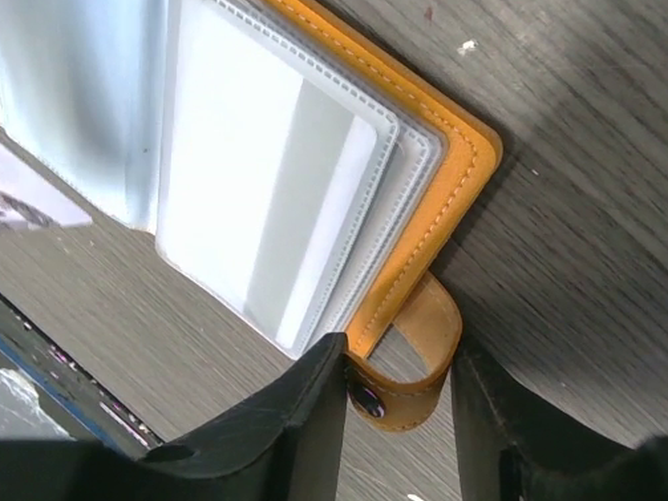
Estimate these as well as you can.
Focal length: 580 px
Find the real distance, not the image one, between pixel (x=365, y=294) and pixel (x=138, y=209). 0.081 meters
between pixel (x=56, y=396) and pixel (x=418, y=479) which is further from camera pixel (x=56, y=396)
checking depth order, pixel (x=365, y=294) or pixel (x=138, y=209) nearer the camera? pixel (x=365, y=294)
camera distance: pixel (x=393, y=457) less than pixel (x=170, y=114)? no
